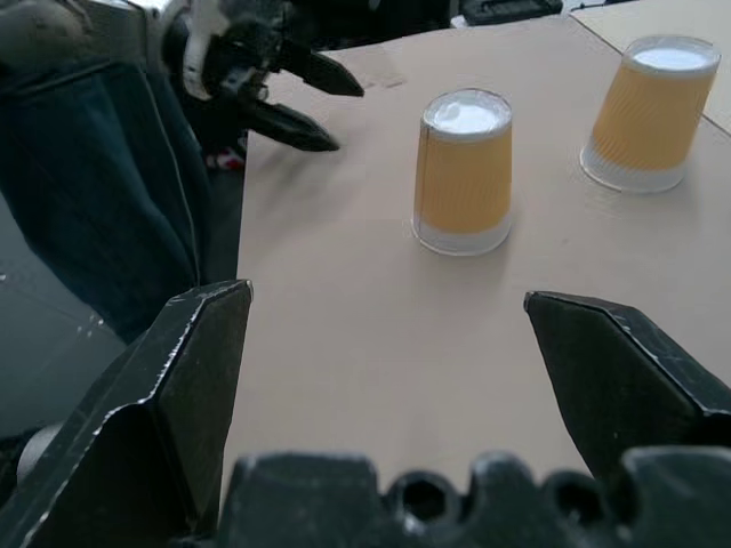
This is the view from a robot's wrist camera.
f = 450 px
Q: So is the spot at (506, 155) further from the camera than 20 centimetres, would you say?
a) Yes
b) No
A: a
Q: Report the depth value at the spot at (379, 90).
a) 97.8 centimetres
b) 418.6 centimetres
c) 47.3 centimetres
d) 202.4 centimetres
A: c
Q: Which object, the spot at (624, 368) or the spot at (687, 115), has more distance to the camera?
a) the spot at (687, 115)
b) the spot at (624, 368)
A: a
Q: how far is it the spot at (624, 368) to the spot at (506, 155)
a) 21.7 centimetres
b) 11.7 centimetres
A: a
Q: How far does the spot at (623, 370) lie from the point of view of this shot?
a) 1.7 centimetres
b) 3.4 centimetres
c) 7.0 centimetres
d) 14.1 centimetres
A: c
